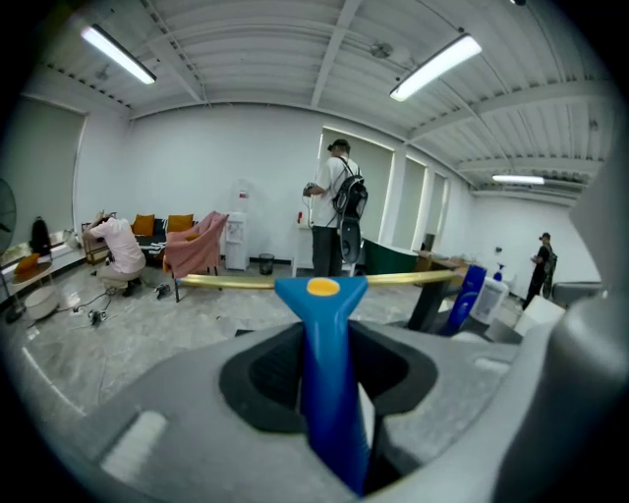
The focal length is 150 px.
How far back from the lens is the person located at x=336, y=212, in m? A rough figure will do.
1.4m
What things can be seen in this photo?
There is a blue-handled tool with a yellow bar, three people, a pink chair, orange cushions, a backpack, a water dispenser, some bottles and ceiling lights.
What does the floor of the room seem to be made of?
It seems to be made of shiny grey stone or tile.
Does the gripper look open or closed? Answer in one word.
Closed
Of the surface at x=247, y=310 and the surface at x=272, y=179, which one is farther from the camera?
the surface at x=272, y=179
